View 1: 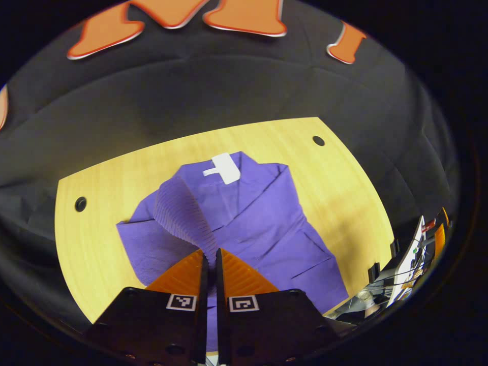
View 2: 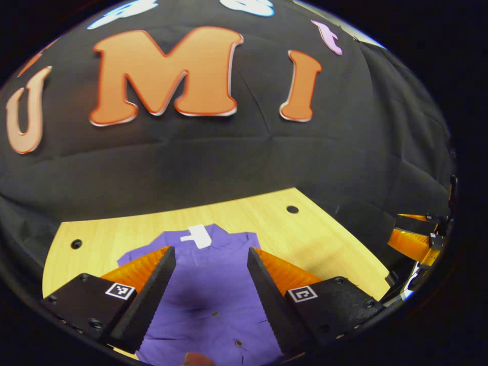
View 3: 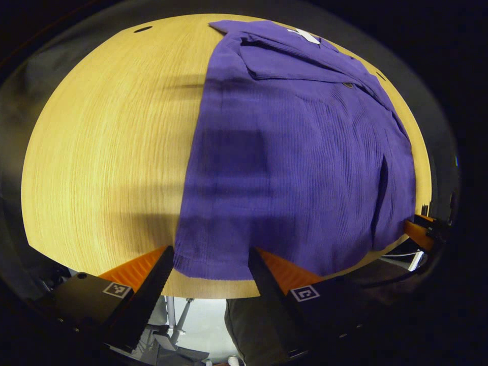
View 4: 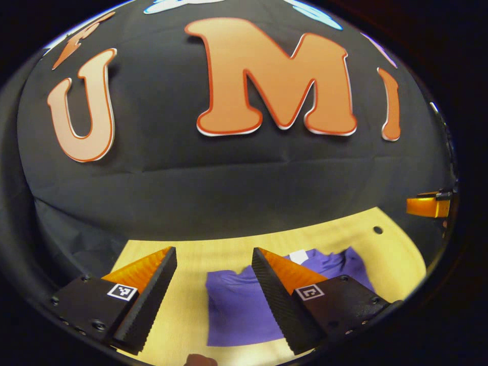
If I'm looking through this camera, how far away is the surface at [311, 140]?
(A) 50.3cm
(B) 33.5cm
(B) 33.5cm
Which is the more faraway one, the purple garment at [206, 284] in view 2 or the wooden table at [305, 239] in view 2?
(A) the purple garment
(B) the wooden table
(B) the wooden table
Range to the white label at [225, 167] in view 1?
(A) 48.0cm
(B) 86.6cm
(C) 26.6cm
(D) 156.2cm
(A) 48.0cm
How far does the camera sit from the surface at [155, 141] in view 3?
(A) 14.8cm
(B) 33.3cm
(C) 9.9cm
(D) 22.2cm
(A) 14.8cm
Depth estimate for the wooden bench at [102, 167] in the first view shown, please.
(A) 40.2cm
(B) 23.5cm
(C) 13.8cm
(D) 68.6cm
(A) 40.2cm
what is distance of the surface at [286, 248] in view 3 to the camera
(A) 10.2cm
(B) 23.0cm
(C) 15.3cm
(C) 15.3cm
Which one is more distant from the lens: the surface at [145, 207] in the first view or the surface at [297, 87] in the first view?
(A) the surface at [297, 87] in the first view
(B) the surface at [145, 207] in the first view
(A) the surface at [297, 87] in the first view
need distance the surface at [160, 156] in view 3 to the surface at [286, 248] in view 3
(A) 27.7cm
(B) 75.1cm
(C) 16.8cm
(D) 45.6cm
(C) 16.8cm
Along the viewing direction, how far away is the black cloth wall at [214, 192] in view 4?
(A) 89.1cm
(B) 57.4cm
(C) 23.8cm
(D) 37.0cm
(D) 37.0cm
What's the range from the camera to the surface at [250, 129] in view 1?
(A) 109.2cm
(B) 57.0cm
(B) 57.0cm
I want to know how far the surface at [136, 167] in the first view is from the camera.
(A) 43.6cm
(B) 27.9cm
(A) 43.6cm
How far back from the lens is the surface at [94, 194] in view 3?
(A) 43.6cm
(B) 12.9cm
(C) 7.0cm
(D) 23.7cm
(B) 12.9cm
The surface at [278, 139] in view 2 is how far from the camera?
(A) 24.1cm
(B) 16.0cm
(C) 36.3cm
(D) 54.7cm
(D) 54.7cm
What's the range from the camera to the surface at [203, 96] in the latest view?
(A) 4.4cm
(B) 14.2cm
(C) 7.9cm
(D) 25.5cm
(D) 25.5cm
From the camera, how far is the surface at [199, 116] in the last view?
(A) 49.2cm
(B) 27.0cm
(B) 27.0cm
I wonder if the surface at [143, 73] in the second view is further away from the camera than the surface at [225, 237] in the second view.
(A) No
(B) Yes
(A) No
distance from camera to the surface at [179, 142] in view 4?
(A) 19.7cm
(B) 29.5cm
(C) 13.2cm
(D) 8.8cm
(B) 29.5cm
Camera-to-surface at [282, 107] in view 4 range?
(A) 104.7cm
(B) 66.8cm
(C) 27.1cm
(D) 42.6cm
(C) 27.1cm
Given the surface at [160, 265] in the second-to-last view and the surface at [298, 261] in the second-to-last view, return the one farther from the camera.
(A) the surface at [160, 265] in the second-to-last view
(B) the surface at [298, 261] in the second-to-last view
(B) the surface at [298, 261] in the second-to-last view
